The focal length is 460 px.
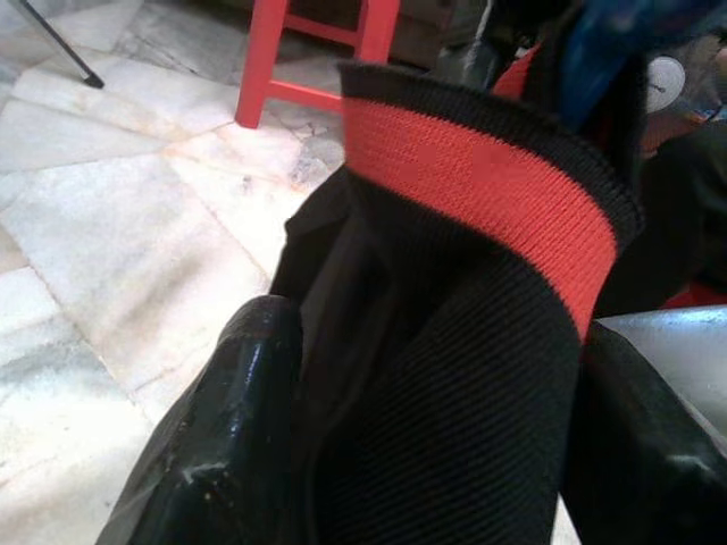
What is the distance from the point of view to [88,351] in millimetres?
725

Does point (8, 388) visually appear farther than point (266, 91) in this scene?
No

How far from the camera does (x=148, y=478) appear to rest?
0.187 feet

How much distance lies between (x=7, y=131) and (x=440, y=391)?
116.3 centimetres

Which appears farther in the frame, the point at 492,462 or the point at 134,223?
the point at 134,223

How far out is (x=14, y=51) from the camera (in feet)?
3.374

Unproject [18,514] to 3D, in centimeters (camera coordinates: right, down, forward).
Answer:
(-45.0, 31.0, 59.1)

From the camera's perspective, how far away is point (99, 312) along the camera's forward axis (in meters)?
0.763

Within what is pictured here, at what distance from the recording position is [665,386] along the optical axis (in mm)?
69

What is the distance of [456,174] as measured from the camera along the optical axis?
0.067 metres

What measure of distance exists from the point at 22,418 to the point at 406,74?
80.0cm

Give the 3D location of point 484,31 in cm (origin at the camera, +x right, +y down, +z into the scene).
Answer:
(2.8, -5.9, 11.1)

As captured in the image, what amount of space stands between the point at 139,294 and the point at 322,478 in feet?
2.713

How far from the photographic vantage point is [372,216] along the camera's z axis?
0.079m

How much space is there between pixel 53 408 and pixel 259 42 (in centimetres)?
76.7

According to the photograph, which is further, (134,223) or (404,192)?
(134,223)

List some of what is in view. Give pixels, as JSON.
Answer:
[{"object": "red collar band", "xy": [476, 183]}]

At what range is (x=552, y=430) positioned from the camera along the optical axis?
6.1cm
